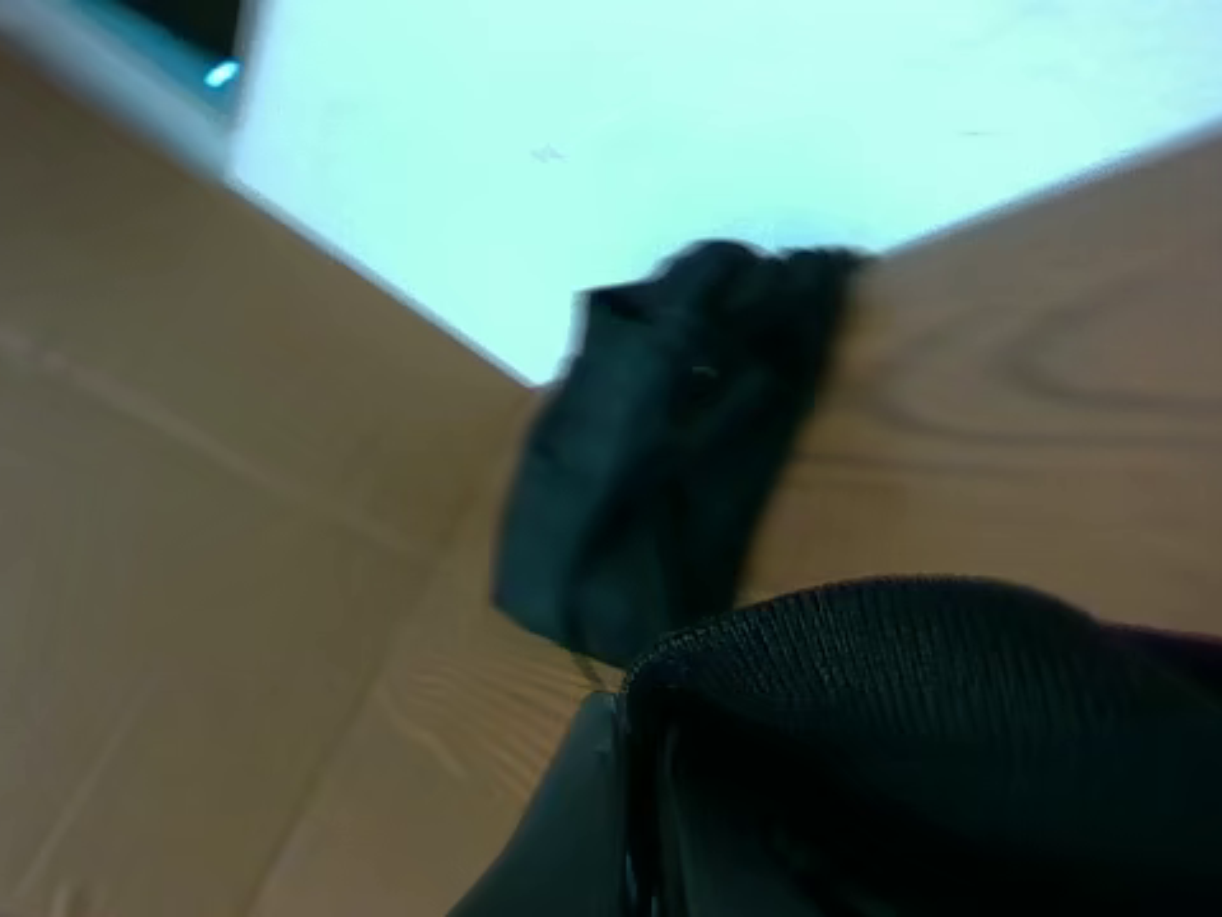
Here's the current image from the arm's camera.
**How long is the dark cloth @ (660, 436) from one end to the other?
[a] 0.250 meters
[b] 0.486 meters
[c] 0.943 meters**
[a] 0.250 meters

